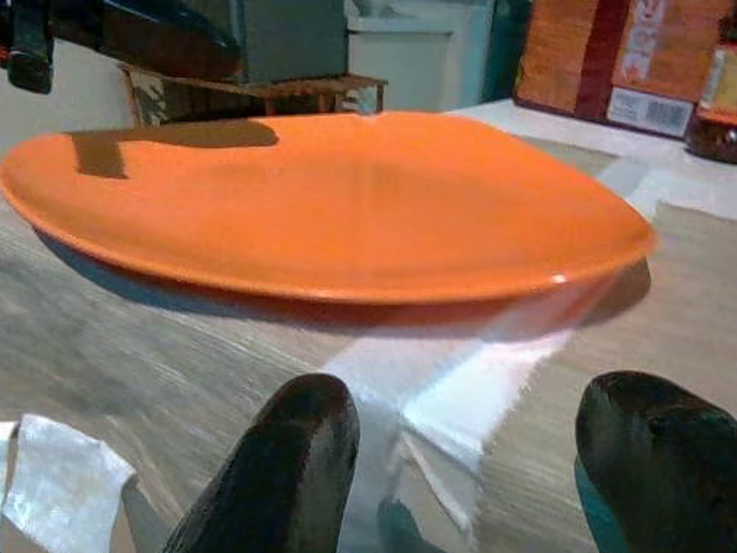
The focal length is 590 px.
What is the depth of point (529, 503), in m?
0.12
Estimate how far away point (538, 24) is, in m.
0.50
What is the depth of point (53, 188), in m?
0.21
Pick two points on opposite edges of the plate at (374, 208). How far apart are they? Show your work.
True span ≈ 20.6 cm
Edges: (15, 208), (632, 208)
Span in pixels = 632 − 15 = 617 px
